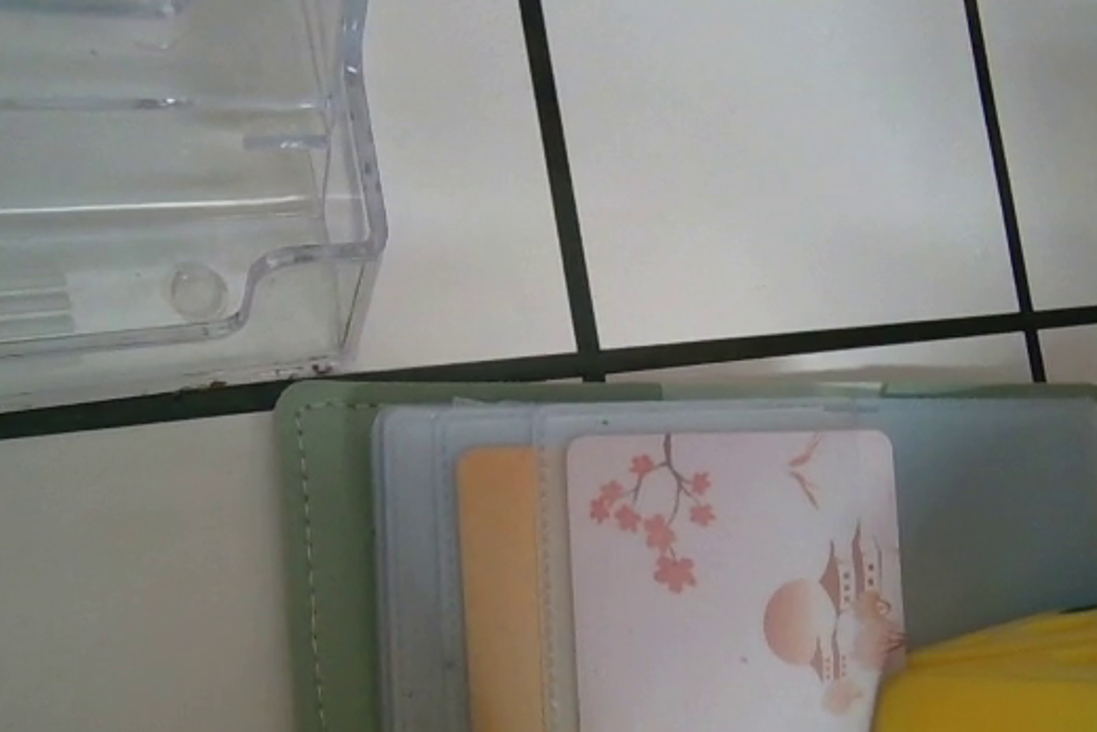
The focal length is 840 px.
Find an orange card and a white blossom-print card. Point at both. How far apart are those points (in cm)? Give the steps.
Orange card: at (498, 610), depth ≈ 11.1 cm
White blossom-print card: at (728, 587), depth ≈ 12.3 cm
Difference across the image ≈ 3.3 cm
Depth difference = 12.3 − 11.1 = 1.2 cm
Distance = √(difference across the image² + depth difference²) = √(3.3² + 1.2²) = 3.5 cm
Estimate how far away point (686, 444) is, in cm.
12.3
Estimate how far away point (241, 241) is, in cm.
11.2
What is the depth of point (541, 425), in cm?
11.4
